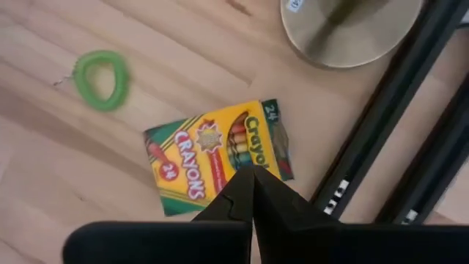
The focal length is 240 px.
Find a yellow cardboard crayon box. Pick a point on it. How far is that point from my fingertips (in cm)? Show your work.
Where the fingertips would meet: at (255, 174), depth: about 10.9 cm
Yellow cardboard crayon box: at (201, 147), depth: about 18.5 cm
Forward = object depth - fingertip depth = 18.5 - 10.9 = 7.6 cm
Right of the fingertips: about -3.5 cm
Down from the fingertips: about -0.8 cm
Distance = sqrt(forward^2 + right^2 + down^2) = sqrt(7.6^2 + (-3.5)^2 + (-0.8)^2) = 8.4 cm
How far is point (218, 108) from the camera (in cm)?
20.9
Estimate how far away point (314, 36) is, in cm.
18.0
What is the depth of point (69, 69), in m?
0.220
